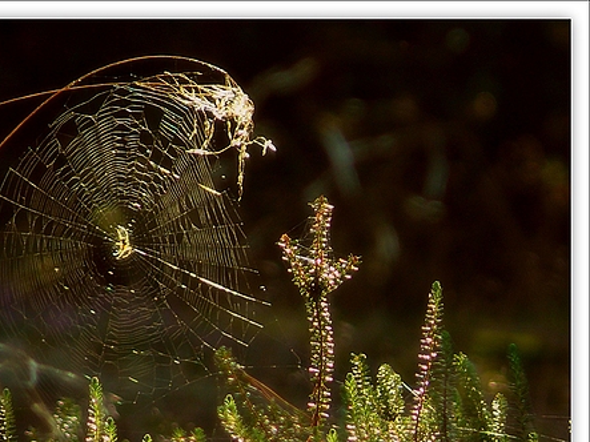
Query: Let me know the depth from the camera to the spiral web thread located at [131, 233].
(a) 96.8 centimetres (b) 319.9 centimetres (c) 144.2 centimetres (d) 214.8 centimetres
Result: a
